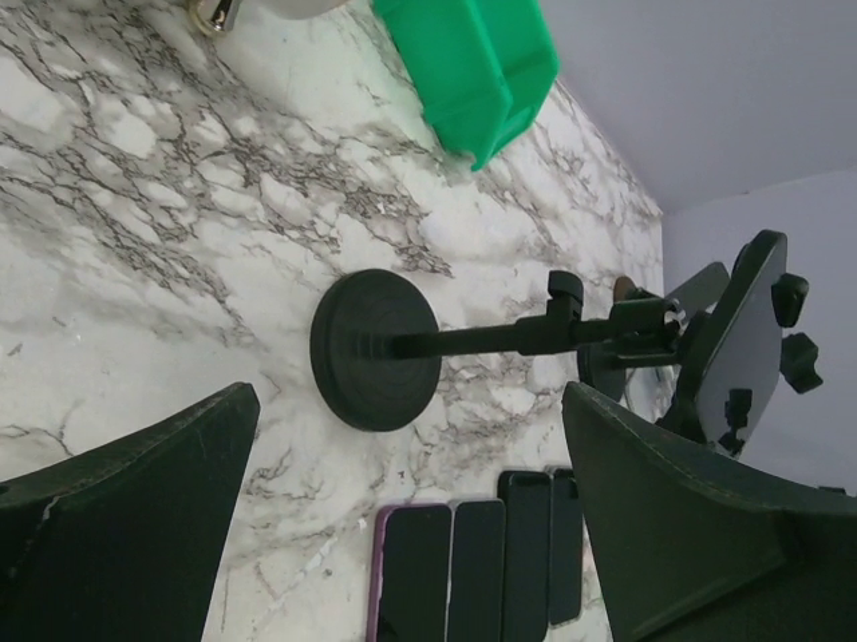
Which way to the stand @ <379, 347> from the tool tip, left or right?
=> left
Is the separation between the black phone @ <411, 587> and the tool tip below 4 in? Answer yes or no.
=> No
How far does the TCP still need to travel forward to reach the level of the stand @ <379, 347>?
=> 5.2 in or so.
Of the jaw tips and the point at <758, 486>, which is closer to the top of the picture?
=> The jaw tips are nearer the top of the picture than the point at <758, 486>.
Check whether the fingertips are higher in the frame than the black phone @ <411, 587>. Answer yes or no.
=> Yes.
